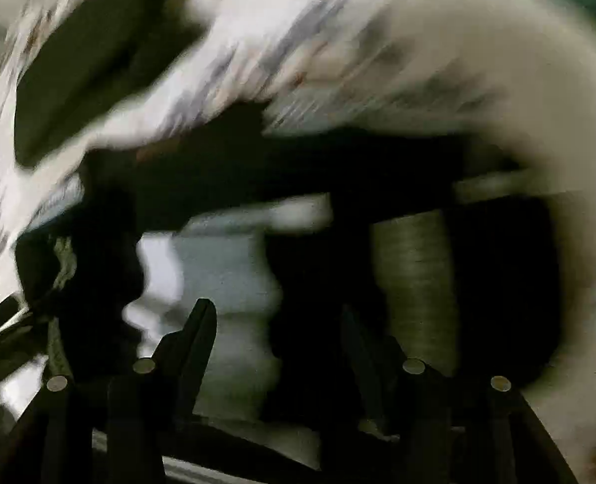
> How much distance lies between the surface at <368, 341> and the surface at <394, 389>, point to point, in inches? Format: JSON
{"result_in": 0.9}
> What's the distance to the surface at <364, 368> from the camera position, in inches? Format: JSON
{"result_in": 3.5}
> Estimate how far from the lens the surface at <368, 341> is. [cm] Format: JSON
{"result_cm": 9.3}
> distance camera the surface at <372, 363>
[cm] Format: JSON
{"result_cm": 8.3}
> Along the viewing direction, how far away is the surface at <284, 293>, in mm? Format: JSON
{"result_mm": 167}
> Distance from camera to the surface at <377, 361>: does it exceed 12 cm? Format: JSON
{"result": false}
